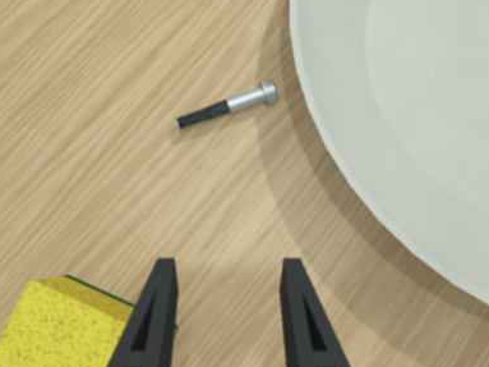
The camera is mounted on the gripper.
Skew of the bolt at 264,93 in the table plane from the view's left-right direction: 21 degrees
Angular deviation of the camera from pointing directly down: 9 degrees
